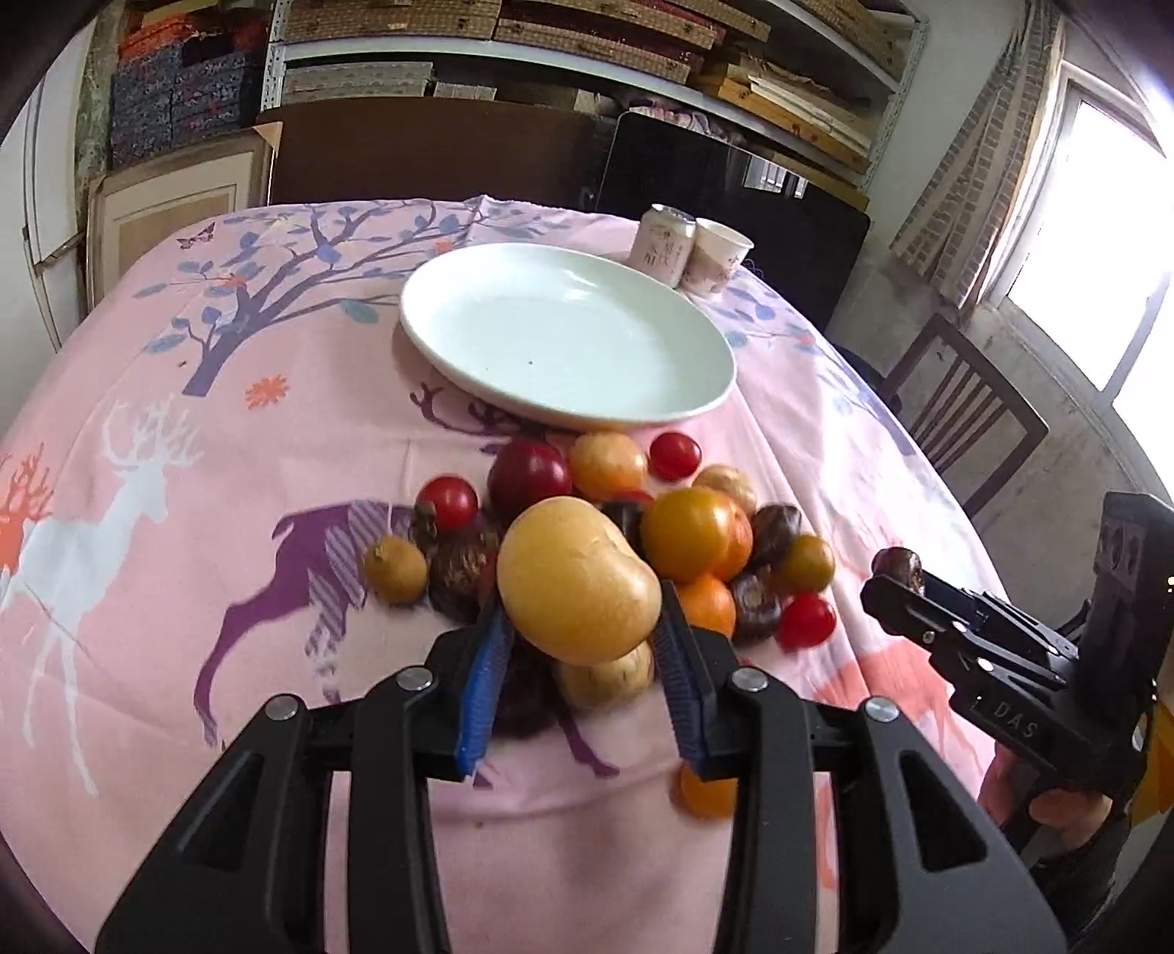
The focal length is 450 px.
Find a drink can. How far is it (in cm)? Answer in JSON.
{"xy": [665, 241], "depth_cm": 43.5}
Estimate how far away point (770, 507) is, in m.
0.23
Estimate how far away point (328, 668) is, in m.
0.15
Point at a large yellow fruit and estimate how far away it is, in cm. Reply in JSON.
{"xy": [577, 579], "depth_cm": 9.6}
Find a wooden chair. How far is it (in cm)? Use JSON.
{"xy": [960, 413], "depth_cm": 68.5}
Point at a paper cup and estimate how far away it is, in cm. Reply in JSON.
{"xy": [719, 254], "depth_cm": 44.9}
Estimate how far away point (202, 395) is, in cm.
21.7
